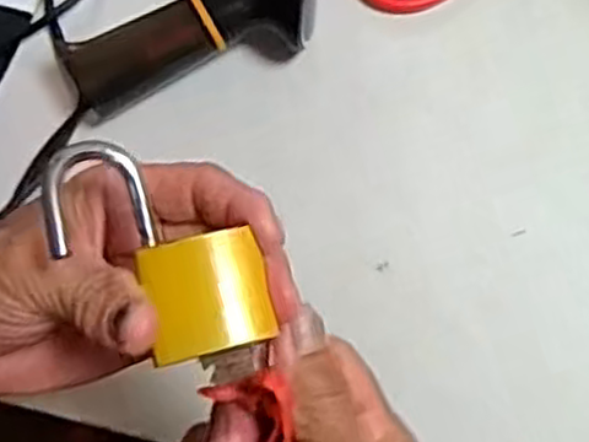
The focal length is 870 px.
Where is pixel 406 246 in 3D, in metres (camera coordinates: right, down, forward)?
(0.059, 0.013, 0.450)

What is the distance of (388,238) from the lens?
1.480 ft

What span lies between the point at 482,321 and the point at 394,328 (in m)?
0.05

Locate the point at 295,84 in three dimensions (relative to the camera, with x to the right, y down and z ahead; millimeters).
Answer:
(1, -76, 479)

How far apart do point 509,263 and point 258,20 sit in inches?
7.33

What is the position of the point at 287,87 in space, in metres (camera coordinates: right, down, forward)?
(-0.003, -0.074, 0.479)

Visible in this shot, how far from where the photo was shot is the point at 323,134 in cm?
46.9

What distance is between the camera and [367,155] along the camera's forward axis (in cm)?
46.4

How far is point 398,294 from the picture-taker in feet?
1.46

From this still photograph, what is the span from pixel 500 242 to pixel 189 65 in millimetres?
192

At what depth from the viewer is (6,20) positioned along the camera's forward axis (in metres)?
0.52

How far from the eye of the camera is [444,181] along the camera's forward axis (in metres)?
0.46

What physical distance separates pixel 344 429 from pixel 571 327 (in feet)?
0.71

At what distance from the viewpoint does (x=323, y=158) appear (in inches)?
18.30

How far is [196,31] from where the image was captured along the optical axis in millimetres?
470

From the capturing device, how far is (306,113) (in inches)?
18.61

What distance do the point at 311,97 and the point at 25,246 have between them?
228 millimetres

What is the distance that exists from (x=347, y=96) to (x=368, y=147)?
0.03 m
